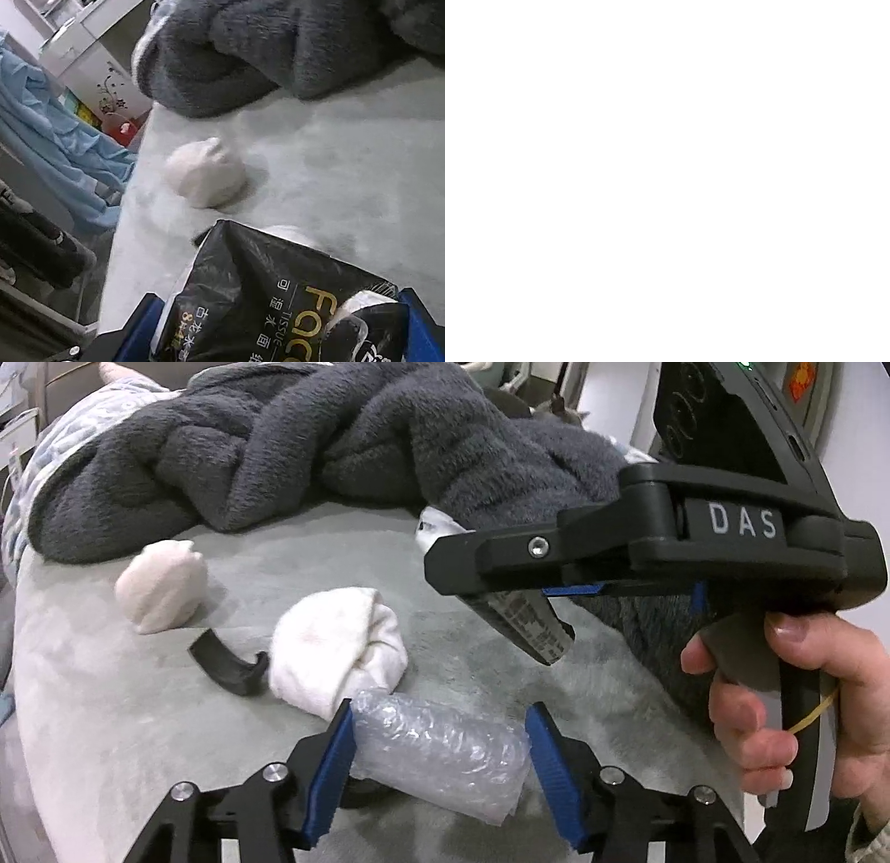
Would the point at (443, 274) be more than 12 cm from the camera in this shot? Reply YES or NO. YES.
what is distance of the point at (12, 8) to the camera
Use cm. Just the number. 155.4
depth of the black tissue pack located at (279, 342)
Use cm. Just the number. 9.8
What's the depth to the point at (371, 82)? Use cm. Just the number. 28.8
Would the point at (140, 29) be farther from the viewpoint than the point at (374, 287)? Reply YES or NO. YES.
